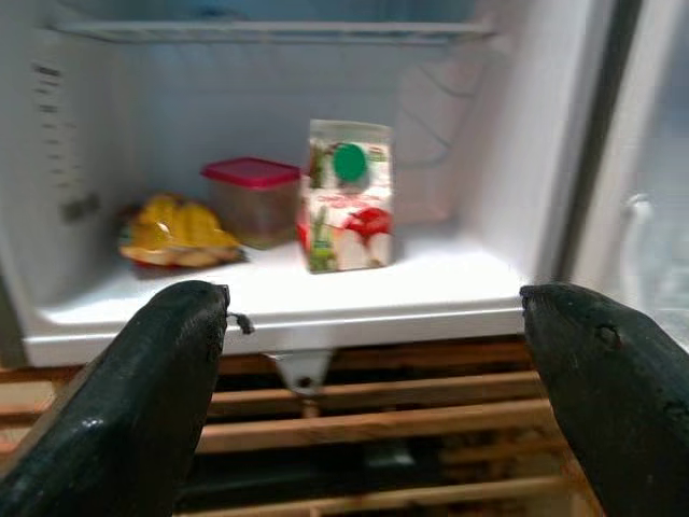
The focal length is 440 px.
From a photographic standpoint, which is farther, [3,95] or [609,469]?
[3,95]

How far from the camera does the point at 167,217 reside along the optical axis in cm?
35.1

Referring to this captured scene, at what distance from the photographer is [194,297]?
8.2 cm

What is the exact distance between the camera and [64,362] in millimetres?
295

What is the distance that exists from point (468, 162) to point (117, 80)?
339 millimetres

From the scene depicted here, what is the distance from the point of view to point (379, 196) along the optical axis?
34.5 centimetres

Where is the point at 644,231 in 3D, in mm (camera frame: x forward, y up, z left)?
(198, 11, -138)

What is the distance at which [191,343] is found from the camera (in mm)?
75

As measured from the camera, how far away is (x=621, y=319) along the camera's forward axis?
0.072 meters

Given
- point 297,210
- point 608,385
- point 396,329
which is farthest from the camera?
point 297,210

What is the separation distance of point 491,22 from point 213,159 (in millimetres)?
291

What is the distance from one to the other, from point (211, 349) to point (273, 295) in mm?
242

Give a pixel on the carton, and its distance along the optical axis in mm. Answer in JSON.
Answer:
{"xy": [347, 195], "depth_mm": 343}

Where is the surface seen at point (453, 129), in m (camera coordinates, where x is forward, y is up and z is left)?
(0.456, 0.131, -0.115)

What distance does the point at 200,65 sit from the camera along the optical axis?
41.1cm

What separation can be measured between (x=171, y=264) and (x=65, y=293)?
7.5cm

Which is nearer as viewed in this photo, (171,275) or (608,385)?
(608,385)

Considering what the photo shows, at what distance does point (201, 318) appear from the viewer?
0.265 ft
